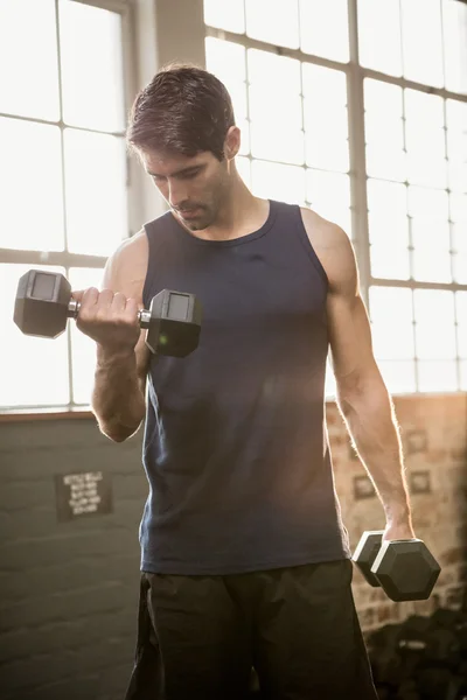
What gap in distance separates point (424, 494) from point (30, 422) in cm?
208

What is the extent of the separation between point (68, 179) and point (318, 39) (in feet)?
5.52

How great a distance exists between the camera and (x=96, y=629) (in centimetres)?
305

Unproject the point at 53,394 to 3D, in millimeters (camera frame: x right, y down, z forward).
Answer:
(-654, 163, 3318)

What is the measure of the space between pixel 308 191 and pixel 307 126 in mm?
305

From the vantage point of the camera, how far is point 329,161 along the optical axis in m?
4.39

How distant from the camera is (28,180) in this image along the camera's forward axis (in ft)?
10.9

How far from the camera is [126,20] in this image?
3.58 m

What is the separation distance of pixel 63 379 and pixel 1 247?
52cm

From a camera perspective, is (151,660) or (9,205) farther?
(9,205)

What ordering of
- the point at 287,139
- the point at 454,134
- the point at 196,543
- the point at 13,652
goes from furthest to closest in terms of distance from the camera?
1. the point at 454,134
2. the point at 287,139
3. the point at 13,652
4. the point at 196,543

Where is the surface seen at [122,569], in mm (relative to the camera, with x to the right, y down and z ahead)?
(-380, 750, 3117)

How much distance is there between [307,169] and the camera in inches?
169

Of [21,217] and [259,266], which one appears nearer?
[259,266]

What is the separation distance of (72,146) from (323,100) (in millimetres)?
1465

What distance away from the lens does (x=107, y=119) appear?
354cm

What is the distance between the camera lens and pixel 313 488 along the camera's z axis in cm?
176

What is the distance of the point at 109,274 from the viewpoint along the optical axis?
73.0 inches

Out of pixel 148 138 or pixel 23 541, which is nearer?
pixel 148 138

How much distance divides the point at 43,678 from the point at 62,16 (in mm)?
2353

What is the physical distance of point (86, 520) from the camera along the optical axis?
305 centimetres

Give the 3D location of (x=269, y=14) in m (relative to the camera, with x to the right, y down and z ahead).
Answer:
(0.16, -1.55, 4.22)

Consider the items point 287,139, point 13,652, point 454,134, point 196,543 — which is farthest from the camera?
point 454,134
